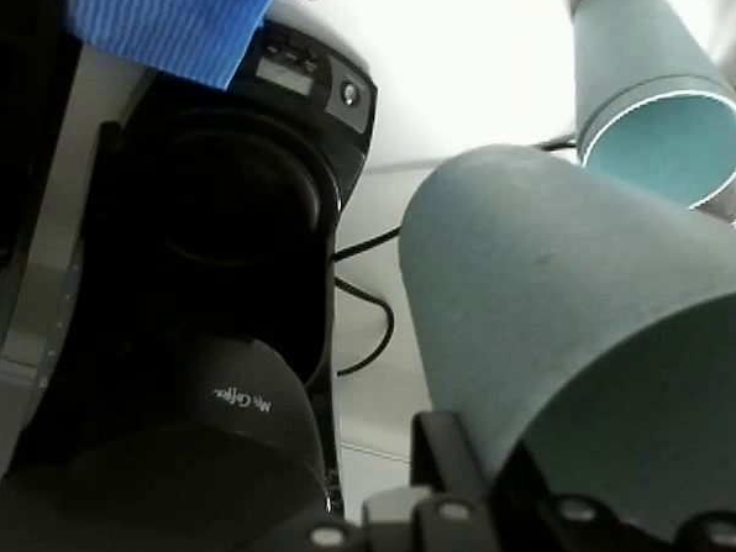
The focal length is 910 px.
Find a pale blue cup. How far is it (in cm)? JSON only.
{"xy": [664, 122], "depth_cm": 52.4}
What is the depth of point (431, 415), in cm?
16.4
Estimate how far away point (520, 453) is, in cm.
14.8
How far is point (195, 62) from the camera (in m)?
0.556
